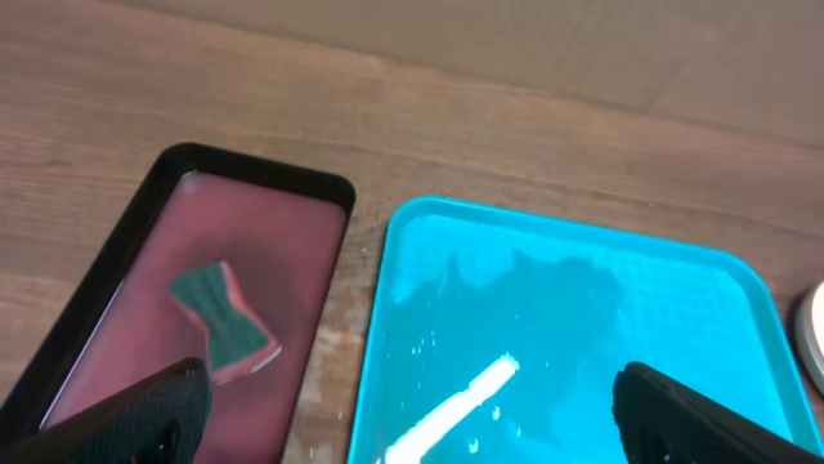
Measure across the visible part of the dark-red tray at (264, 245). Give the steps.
True size ≈ 18.3 cm
Edges: (78, 286), (310, 352)
Size in the image = √((310 − 78)² + (352 − 286)²) = 241 px
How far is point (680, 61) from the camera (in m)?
0.52
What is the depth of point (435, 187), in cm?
46.3
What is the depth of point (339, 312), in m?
0.38
